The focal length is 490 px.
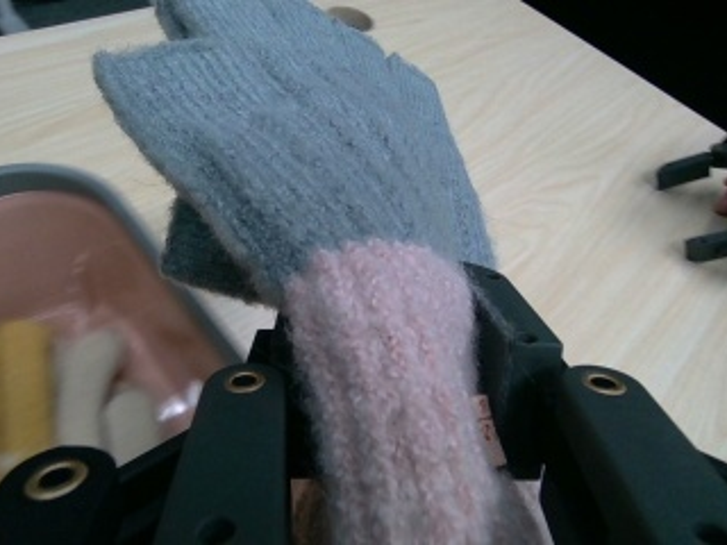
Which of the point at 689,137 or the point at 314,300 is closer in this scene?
the point at 314,300

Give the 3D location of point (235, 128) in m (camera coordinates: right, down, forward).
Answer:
(-0.023, -0.026, 0.089)

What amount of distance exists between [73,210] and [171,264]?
123 millimetres

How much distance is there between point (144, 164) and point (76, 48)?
0.138 meters

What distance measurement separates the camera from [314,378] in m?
0.074

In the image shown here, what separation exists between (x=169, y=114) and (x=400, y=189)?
0.145 feet

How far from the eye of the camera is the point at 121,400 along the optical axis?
20.9 cm

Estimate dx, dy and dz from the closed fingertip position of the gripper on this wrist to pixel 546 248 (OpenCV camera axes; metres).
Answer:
(0.126, -0.025, 0.246)

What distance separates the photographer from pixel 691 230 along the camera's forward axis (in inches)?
16.30

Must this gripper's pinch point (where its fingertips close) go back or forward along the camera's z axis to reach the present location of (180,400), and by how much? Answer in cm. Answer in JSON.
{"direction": "forward", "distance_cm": 11.9}

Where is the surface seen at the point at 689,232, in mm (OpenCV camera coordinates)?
(269, -33, 411)

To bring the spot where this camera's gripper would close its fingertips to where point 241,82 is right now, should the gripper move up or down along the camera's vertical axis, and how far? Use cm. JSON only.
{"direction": "up", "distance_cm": 4.4}

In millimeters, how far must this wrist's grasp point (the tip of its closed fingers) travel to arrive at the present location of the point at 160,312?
141

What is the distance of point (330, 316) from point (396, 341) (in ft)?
0.035

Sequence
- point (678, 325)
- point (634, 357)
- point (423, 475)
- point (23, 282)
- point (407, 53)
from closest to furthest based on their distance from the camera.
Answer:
point (423, 475)
point (23, 282)
point (634, 357)
point (678, 325)
point (407, 53)

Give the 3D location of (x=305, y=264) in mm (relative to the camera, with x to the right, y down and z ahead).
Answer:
(-10, -1, 81)

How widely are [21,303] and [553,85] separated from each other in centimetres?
49.2

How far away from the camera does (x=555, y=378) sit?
76mm

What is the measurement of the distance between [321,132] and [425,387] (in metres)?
0.051

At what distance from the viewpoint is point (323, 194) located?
8.6 cm

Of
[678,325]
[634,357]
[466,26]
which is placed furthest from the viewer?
[466,26]

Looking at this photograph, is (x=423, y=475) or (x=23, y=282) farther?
(x=23, y=282)

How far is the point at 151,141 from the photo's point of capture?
8.5 cm

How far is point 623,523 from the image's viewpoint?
52mm

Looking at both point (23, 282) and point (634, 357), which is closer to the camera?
point (23, 282)

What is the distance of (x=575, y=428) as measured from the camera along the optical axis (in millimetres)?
66

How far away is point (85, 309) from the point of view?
24.4cm
